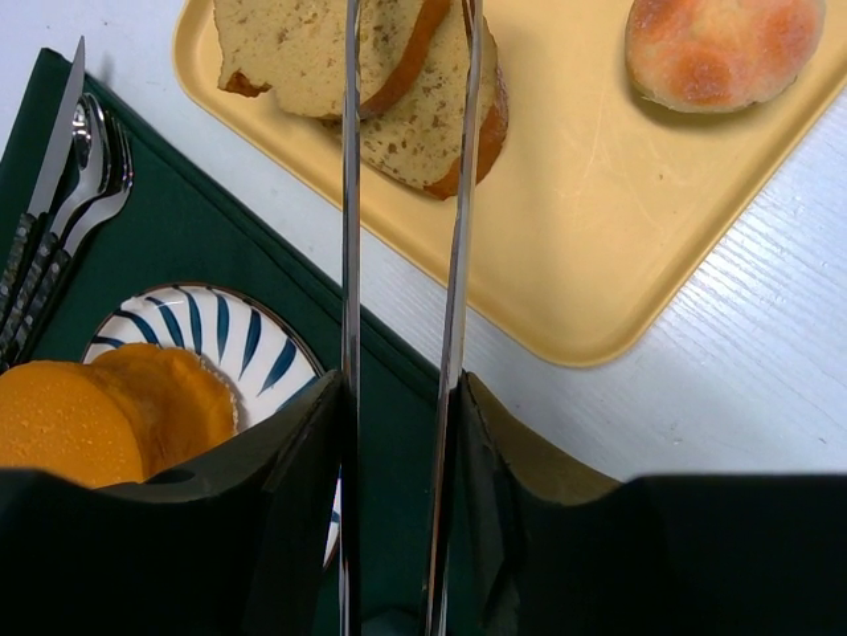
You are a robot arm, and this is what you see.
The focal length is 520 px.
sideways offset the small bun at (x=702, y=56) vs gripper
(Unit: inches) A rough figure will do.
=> Estimate: 4 inches right.
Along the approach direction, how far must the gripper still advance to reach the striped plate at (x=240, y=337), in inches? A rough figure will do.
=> That'd be 4 inches.
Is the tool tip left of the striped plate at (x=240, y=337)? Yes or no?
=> no
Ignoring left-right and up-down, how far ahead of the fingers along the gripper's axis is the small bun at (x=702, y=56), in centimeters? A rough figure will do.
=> 12 centimeters ahead.
